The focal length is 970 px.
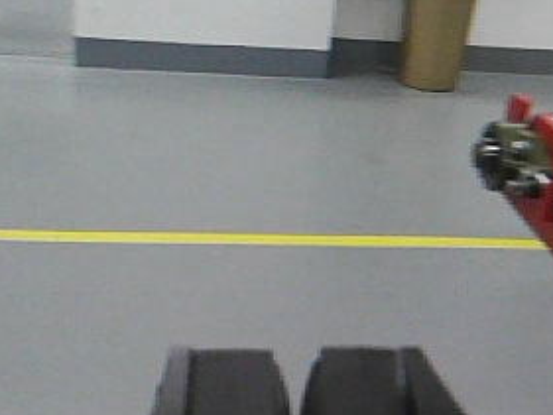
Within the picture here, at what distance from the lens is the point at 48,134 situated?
282.8 centimetres

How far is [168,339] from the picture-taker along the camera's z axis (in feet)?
6.161

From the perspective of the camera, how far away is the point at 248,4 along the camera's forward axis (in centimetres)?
347.8

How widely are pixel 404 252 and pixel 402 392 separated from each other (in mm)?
2198

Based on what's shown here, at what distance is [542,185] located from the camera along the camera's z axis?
879 millimetres

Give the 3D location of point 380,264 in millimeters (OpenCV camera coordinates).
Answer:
(238, 131, 2233)

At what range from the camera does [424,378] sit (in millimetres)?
121

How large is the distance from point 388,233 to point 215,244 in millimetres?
434

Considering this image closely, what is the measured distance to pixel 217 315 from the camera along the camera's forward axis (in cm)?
196.2

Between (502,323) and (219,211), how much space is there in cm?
76.4

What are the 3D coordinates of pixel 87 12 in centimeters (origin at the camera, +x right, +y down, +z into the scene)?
(-66.5, -68.6, 341.3)

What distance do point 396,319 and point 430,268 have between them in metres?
0.266

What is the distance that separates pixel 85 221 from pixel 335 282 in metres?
0.618

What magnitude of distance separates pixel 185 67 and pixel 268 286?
1.628m

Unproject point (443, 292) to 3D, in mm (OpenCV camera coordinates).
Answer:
(365, 185, 2138)

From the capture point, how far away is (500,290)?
7.088ft

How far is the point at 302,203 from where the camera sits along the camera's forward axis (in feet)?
8.227

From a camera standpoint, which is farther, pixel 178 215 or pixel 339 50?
pixel 339 50

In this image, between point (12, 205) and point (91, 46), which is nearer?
point (12, 205)

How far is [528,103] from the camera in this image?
967mm
